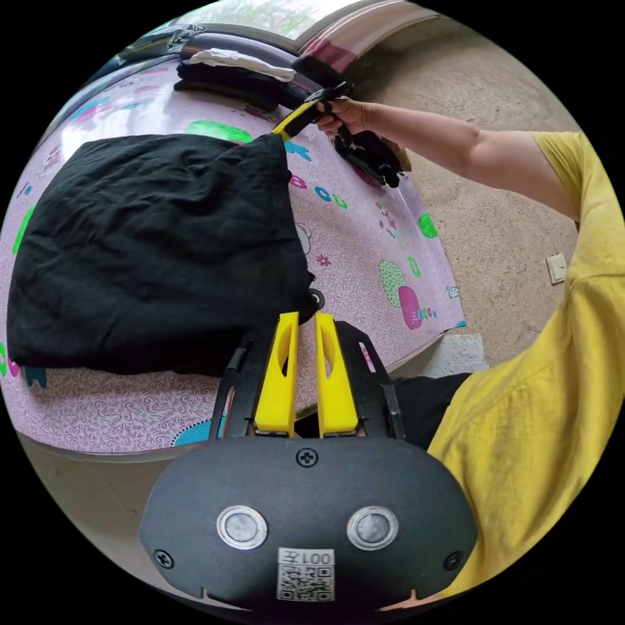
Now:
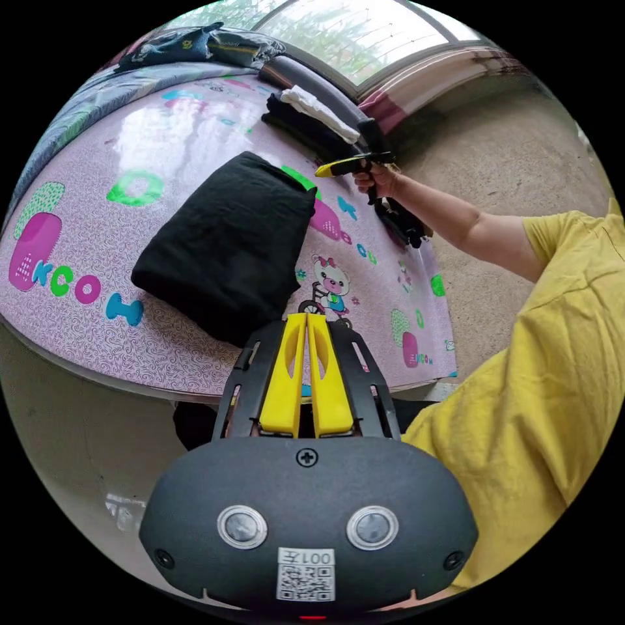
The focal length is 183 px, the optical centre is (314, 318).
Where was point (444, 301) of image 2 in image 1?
[438, 242]
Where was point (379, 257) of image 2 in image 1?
[350, 200]
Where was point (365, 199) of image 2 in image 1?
[323, 138]
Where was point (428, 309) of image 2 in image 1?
[422, 254]
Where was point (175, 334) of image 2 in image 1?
[75, 388]
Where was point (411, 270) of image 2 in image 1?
[394, 212]
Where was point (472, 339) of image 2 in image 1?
[477, 282]
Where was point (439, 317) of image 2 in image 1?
[435, 261]
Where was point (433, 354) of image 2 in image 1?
[436, 305]
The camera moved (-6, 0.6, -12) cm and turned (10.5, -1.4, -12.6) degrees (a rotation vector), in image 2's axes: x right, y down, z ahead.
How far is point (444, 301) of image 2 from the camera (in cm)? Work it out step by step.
Match in image 1: (438, 242)
Lens distortion: too large to triangulate
Depth ≈ 82.8 cm
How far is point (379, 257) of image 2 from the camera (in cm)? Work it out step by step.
Match in image 1: (350, 200)
Lens distortion: too large to triangulate
Depth ≈ 59.1 cm
